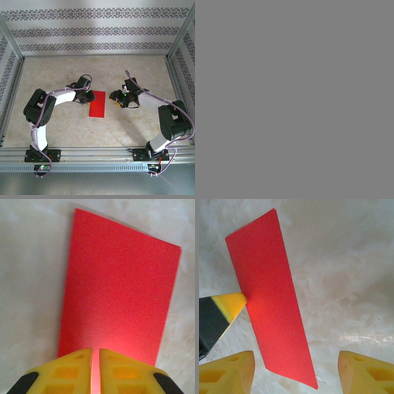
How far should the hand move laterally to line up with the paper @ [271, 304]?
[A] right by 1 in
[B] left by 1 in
B
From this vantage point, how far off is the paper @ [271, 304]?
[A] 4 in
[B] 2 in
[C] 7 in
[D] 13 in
C
